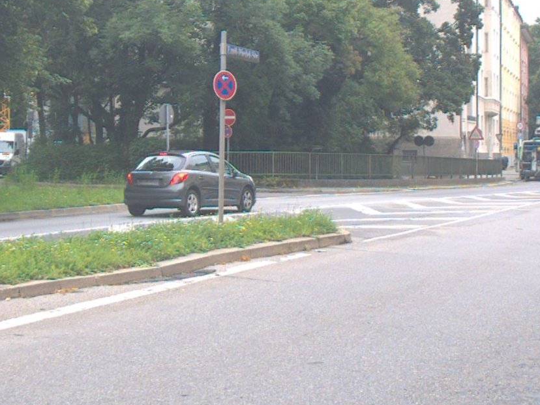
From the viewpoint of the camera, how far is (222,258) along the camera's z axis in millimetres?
13720

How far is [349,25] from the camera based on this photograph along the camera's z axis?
44920mm

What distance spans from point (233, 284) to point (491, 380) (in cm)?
490

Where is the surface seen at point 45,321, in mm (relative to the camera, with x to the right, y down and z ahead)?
(-1925, 972, 8966)

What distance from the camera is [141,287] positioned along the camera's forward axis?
1136 cm

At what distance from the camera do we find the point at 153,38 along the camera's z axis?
38135mm

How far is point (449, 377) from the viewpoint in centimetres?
741

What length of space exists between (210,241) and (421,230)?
794 cm

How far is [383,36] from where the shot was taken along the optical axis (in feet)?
153

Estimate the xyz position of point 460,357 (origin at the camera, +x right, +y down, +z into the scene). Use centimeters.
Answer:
(141, 111, 818)

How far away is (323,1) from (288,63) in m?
6.40

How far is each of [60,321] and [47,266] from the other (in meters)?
2.11

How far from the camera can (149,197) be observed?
924 inches

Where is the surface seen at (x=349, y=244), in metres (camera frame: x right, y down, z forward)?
(1.26, 0.64, 17.18)

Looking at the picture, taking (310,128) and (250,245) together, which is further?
(310,128)

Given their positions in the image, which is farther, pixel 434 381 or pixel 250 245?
pixel 250 245

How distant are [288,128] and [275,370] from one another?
43.8 m

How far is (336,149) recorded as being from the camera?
5222cm

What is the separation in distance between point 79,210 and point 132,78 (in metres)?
17.4

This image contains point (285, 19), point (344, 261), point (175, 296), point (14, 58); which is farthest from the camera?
point (285, 19)

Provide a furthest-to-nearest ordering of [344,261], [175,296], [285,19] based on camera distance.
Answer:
1. [285,19]
2. [344,261]
3. [175,296]

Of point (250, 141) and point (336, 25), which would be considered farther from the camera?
point (250, 141)

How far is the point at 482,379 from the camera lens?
737 cm
